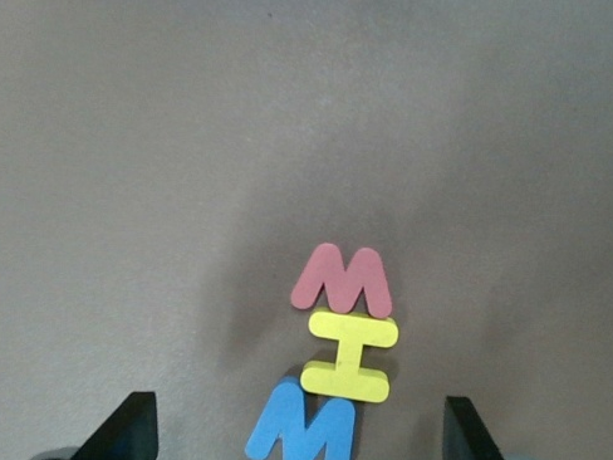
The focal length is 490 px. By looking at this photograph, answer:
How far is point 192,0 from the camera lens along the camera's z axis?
17.9 centimetres

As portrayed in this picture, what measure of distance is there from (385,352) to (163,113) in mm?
119

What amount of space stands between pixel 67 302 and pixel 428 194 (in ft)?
0.462

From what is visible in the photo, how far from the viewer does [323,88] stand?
176mm

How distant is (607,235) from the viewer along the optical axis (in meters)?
0.169

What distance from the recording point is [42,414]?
7.46 inches

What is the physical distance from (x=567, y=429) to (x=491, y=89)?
0.416 feet

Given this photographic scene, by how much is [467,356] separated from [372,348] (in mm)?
35

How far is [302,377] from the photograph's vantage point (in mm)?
173

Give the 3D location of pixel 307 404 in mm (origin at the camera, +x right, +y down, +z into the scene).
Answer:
(0, 64, 178)

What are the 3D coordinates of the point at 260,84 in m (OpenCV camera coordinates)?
(-0.016, -0.052, 0.178)

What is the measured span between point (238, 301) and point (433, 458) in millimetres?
93

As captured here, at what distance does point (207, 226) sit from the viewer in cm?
18.1

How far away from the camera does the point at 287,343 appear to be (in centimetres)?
18.0

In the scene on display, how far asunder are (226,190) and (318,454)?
104 millimetres

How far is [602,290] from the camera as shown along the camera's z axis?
169 mm

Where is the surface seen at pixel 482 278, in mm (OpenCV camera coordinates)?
(64, 18, 173)

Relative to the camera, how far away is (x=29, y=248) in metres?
0.188
